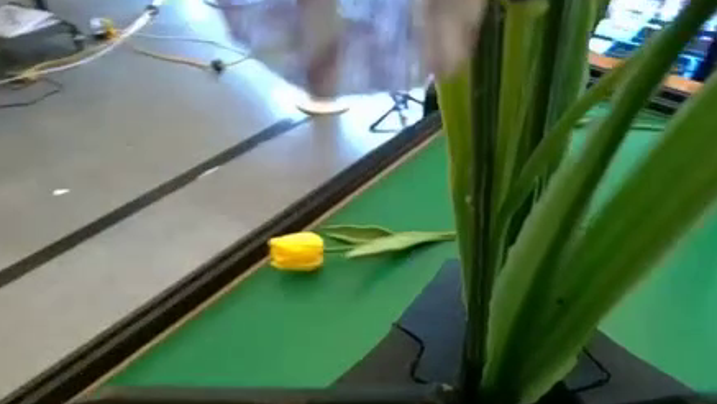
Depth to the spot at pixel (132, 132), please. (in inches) ~91 in
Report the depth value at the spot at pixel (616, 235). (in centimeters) ~6 cm
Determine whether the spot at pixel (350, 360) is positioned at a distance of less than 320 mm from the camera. nope
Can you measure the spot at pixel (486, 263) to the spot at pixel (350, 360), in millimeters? ~355 mm
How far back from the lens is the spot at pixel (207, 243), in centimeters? ~176 cm
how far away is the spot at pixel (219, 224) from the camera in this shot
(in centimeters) ~185 cm
